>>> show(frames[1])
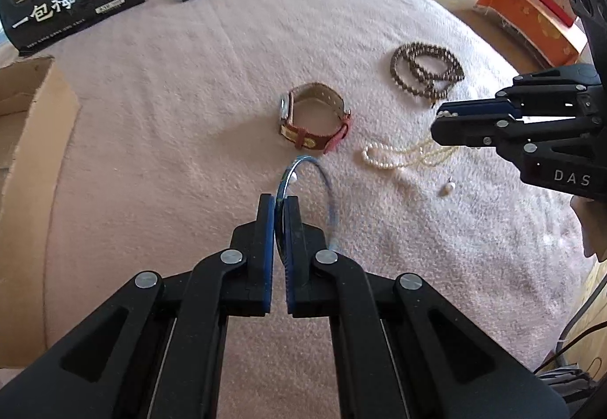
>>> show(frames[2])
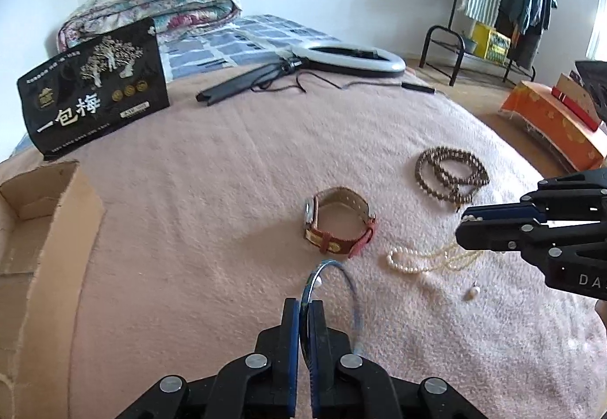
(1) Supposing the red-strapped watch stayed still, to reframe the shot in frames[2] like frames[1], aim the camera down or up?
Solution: down
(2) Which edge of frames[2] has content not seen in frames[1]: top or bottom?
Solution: top
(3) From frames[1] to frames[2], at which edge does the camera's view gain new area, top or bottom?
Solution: top
